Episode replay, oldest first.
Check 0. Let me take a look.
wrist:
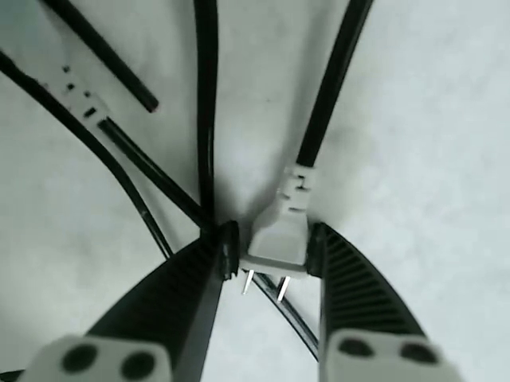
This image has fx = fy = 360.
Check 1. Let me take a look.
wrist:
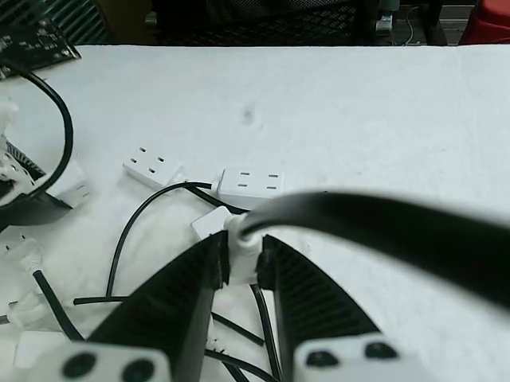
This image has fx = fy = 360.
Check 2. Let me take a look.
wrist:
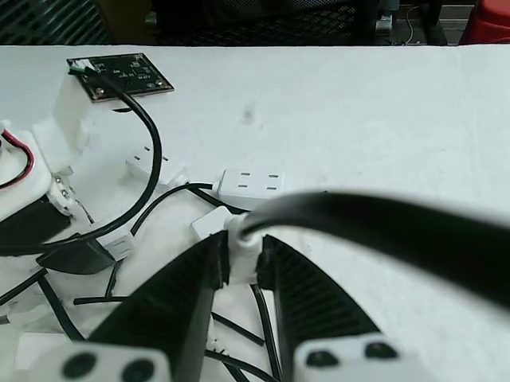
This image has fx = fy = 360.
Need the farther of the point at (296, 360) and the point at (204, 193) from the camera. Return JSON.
{"value": "point at (204, 193)"}
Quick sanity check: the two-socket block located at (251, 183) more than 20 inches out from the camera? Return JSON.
{"value": false}
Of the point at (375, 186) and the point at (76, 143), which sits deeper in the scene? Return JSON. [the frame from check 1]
{"value": "point at (76, 143)"}
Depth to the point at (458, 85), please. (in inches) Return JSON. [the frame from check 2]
{"value_in": 13.4}
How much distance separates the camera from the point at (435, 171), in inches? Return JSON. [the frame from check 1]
{"value_in": 11.0}
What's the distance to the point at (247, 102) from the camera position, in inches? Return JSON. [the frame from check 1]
{"value_in": 14.3}
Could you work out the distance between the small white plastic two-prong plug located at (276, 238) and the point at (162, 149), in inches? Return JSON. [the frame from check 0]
{"value_in": 1.8}
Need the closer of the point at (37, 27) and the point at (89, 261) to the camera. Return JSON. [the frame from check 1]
{"value": "point at (89, 261)"}
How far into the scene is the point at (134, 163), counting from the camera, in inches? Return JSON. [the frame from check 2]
{"value_in": 11.8}
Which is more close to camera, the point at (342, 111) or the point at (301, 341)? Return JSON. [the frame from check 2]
{"value": "point at (301, 341)"}
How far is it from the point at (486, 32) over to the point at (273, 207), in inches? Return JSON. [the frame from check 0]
{"value_in": 2.8}
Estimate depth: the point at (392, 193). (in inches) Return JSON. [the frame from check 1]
{"value_in": 10.5}
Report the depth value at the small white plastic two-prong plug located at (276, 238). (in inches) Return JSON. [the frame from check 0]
{"value_in": 4.6}
